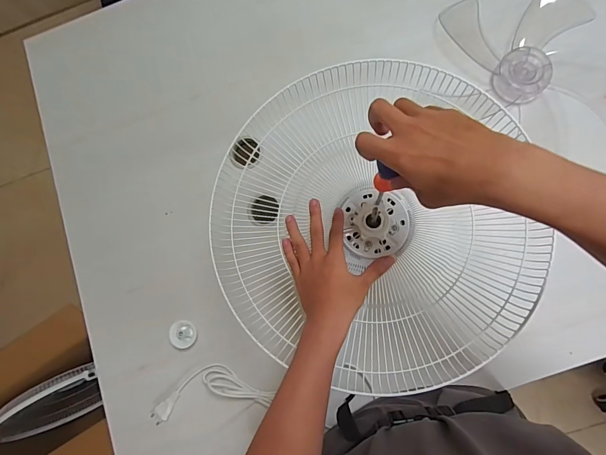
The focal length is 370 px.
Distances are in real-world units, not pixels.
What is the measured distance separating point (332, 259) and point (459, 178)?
0.217m

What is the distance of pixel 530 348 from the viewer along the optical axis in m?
0.610

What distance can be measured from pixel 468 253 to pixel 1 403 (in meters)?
1.332

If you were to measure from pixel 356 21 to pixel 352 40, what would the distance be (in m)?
0.034

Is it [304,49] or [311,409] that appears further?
[304,49]

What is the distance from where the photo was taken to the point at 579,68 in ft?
2.106

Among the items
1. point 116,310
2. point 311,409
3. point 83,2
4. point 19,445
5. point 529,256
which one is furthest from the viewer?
point 83,2

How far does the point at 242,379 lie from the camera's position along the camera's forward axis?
2.163ft

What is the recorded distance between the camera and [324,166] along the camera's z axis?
55.6cm

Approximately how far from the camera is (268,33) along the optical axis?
0.753 meters

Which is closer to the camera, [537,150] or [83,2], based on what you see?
[537,150]

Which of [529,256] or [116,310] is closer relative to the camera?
[529,256]

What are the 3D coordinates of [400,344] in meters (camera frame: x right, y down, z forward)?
(0.132, 0.158, 0.493)

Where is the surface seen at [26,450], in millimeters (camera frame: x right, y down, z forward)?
(-899, 729, 1242)

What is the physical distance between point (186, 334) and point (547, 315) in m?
0.632

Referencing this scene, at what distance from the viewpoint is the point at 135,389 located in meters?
0.689

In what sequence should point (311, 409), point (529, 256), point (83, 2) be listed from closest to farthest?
1. point (311, 409)
2. point (529, 256)
3. point (83, 2)

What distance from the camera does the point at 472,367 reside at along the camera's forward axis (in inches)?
17.32

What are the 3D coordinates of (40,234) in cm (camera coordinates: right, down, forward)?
(-109.7, 3.3, 161.9)

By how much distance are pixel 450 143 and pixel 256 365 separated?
0.512m

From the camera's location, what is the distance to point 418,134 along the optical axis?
331 mm

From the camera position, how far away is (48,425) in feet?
4.219

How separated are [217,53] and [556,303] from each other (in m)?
0.762
